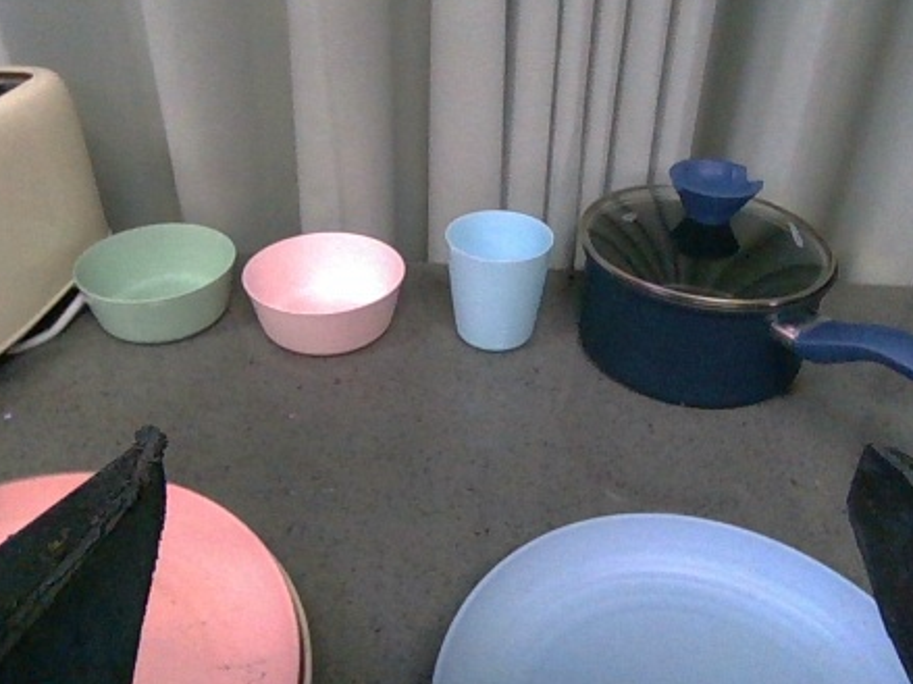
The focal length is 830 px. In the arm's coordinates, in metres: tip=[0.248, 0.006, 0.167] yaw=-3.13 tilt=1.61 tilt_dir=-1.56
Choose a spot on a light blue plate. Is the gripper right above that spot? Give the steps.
Light blue plate: at (681, 660)
Going straight down, the gripper lands: below the picture
Gap right in the picture: about 0.099 m
Gap up in the picture: about 0.177 m
Picture right, in the arm's axes = (cos(yaw), sin(yaw)) = (cos(-3.13), sin(-3.13)) = (-1.000, -0.012)
Picture up, in the arm's axes = (-sin(yaw), cos(yaw)) = (0.012, -1.000)
Move = gap right * picture right + gap up * picture up = 0.099 * (-1.000, -0.012) + 0.177 * (0.012, -1.000) = (-0.097, -0.178) m
Goal = tip + move = (0.248, 0.006) + (-0.097, -0.178) = (0.151, -0.172) m
Length of the move = sqrt((-0.097)^2 + (-0.178)^2) = 0.203 m
Lined up (within 0.02 m)? 0.203 >= 0.02, so no
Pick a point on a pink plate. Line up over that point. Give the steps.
Pink plate: at (186, 647)
Going straight down, the gripper lands: below the picture
Gap right in the picture: about -0.127 m
Gap up in the picture: about 0.175 m
Picture right, in the arm's axes = (cos(yaw), sin(yaw)) = (cos(-3.13), sin(-3.13)) = (-1.000, -0.012)
Picture up, in the arm's axes = (-sin(yaw), cos(yaw)) = (0.012, -1.000)
Move = gap right * picture right + gap up * picture up = -0.127 * (-1.000, -0.012) + 0.175 * (0.012, -1.000) = (0.129, -0.173) m
Goal = tip + move = (0.248, 0.006) + (0.129, -0.173) = (0.377, -0.167) m
Length of the move = sqrt(0.129^2 + (-0.173)^2) = 0.216 m
Lined up already (within 0.02 m)? 0.216 >= 0.02, so no
